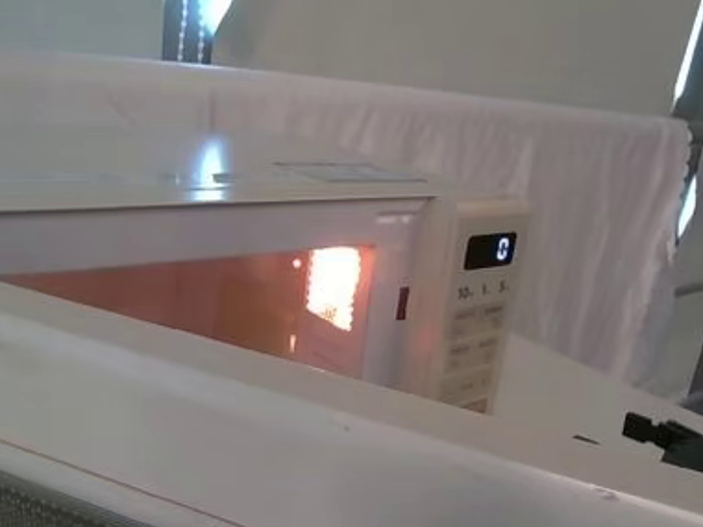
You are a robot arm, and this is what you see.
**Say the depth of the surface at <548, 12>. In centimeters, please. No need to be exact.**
139 centimeters

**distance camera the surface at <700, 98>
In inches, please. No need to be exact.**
72 inches

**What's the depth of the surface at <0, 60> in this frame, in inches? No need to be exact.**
24 inches

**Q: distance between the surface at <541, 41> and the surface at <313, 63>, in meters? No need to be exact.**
0.54 meters

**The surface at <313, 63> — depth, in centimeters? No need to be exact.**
108 centimeters

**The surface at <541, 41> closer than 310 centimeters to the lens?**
yep

